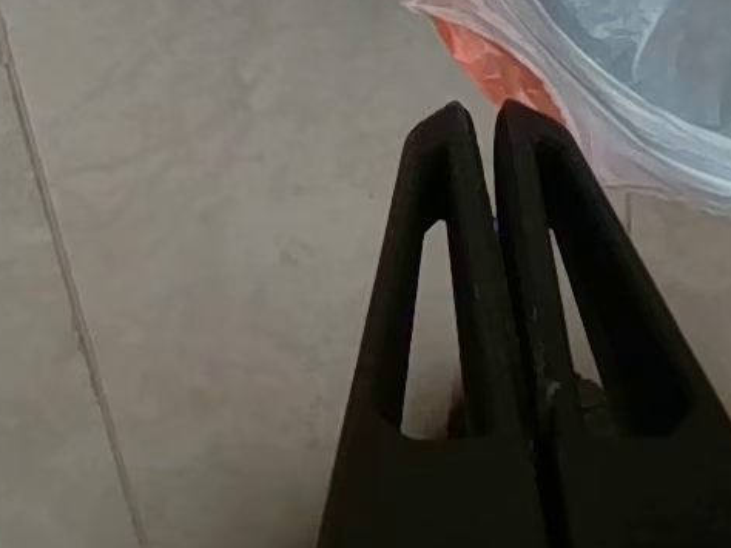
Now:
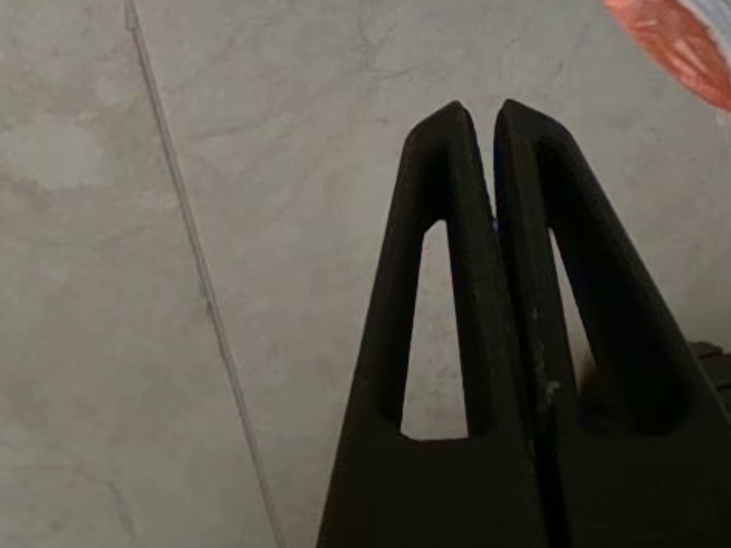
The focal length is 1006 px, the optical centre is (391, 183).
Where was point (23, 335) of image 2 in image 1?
out of view
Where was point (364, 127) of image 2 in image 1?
[239, 164]
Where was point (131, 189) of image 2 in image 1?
[3, 224]
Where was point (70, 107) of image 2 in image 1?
out of view
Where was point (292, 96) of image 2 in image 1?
[167, 133]
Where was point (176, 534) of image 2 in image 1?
out of view
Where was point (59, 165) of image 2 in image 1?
out of view
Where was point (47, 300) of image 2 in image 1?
out of view
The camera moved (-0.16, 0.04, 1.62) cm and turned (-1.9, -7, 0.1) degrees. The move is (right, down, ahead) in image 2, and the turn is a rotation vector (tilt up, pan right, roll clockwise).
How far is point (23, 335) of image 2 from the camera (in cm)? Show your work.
Same point in image 1: out of view, so can't triangulate
Depth ≈ 42.2 cm
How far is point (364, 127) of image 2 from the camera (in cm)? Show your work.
Same point in image 1: (239, 164)
Lens distortion: small
Corrected for the turn = (239, 164) rotated by (1.9, 7, -0.1) degrees = (363, 131)
Shift in y = 131 - 127 = 4 px, too small to triangulate
Depth ≈ 44.3 cm
